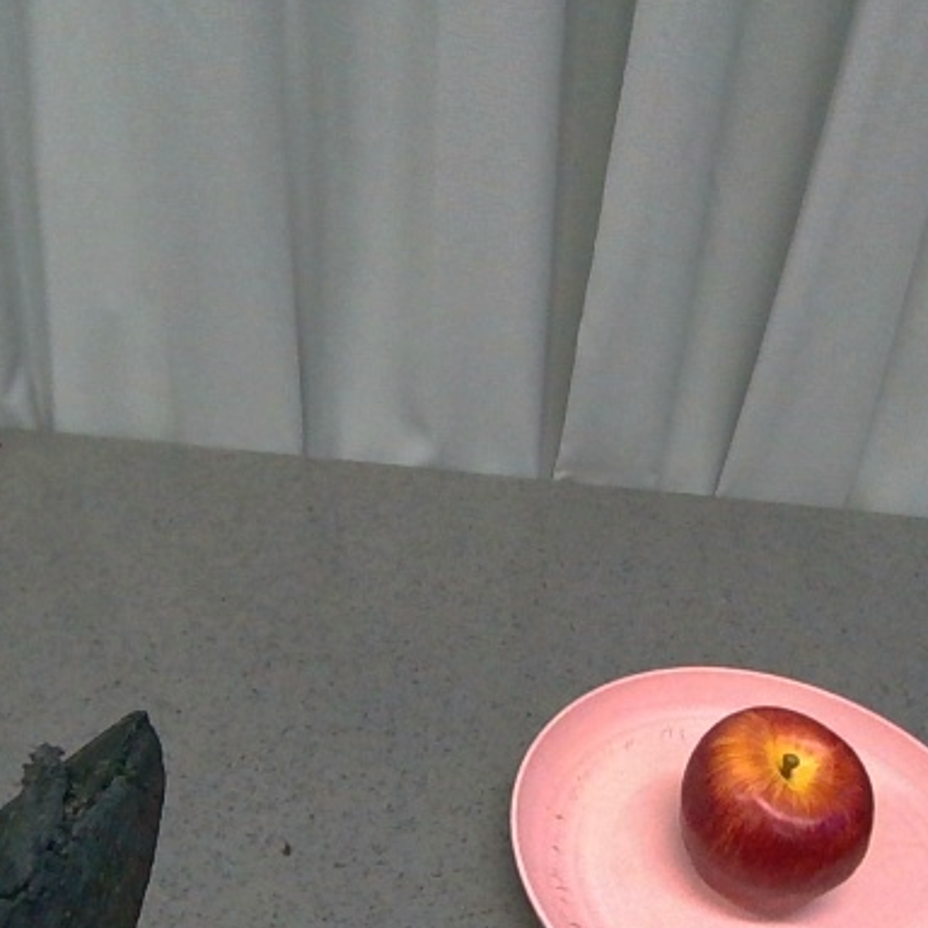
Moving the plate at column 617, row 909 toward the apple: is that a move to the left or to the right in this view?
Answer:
right
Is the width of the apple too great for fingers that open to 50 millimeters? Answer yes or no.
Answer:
yes
